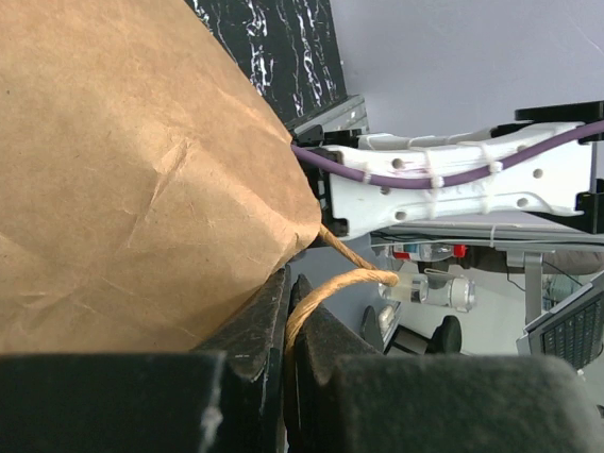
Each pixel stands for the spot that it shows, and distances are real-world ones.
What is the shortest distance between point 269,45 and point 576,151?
1.457ft

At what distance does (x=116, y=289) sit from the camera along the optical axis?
0.488 feet

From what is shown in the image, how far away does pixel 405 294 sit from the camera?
944 millimetres

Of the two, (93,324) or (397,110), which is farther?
(397,110)

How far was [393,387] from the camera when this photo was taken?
0.104 ft

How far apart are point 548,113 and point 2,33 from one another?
34.0 cm

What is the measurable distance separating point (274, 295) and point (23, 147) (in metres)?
0.093

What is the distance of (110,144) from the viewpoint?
139 mm

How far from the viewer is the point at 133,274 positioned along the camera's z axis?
15.1 cm

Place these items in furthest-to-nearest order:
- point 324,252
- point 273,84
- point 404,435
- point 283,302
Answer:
point 324,252 > point 273,84 > point 283,302 > point 404,435

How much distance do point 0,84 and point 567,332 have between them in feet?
2.739

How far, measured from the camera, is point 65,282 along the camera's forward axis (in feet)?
0.469

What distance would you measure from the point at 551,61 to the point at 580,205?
486 millimetres

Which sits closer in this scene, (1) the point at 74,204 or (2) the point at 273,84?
(1) the point at 74,204

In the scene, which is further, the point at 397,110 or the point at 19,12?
the point at 397,110

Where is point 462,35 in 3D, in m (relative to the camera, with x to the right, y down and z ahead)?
(0.270, -0.322, 0.698)

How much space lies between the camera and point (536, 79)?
0.677 meters

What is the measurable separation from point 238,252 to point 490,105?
70.6 cm

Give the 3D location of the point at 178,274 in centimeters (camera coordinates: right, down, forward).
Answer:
(-4.7, 1.8, 15.6)

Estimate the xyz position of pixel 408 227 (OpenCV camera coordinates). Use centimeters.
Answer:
(22.9, 0.1, 89.6)

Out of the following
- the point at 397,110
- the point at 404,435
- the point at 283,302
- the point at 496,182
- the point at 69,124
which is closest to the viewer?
the point at 404,435

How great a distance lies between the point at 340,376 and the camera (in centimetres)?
3.2

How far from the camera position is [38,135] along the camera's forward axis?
5.13 inches
